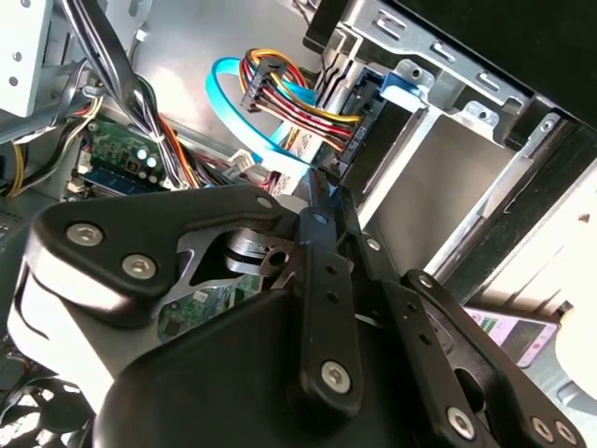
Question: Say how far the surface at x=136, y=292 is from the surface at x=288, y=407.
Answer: ~34 millimeters

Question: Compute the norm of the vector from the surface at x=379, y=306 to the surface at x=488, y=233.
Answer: ~98 millimeters

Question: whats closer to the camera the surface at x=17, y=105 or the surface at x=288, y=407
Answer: The surface at x=288, y=407

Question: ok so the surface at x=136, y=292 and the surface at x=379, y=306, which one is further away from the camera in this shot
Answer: The surface at x=379, y=306

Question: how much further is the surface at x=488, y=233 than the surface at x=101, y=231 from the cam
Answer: ~93 millimeters

